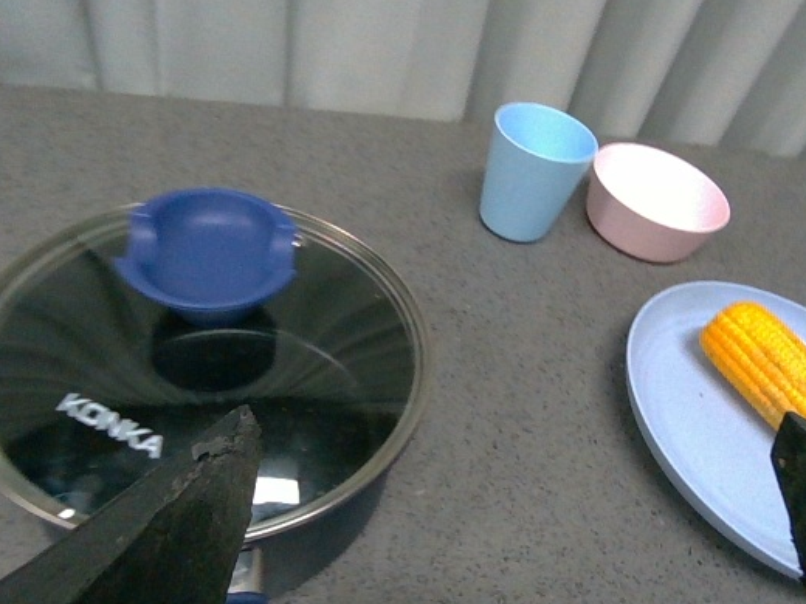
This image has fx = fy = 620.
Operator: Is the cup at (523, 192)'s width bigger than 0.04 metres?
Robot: yes
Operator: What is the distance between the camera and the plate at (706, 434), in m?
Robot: about 0.378 metres
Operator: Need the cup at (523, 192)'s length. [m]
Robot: about 0.104 metres
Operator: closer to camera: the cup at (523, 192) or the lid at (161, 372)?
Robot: the lid
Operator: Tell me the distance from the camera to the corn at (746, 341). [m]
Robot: about 0.380 metres
